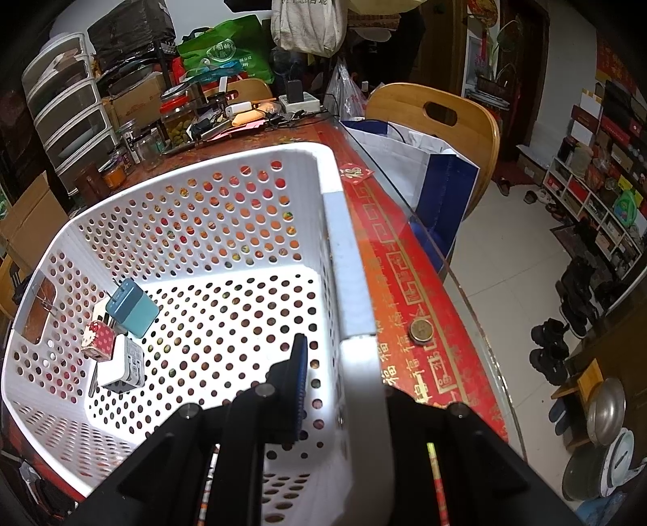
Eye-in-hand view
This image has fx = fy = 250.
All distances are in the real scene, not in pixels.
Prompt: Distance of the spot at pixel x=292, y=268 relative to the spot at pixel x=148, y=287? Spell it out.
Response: Eighteen centimetres.

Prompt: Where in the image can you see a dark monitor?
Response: Not visible.

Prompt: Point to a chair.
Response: x=436, y=121

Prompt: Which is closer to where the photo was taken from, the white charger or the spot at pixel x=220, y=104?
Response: The white charger.

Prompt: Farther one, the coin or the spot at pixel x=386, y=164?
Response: The spot at pixel x=386, y=164.

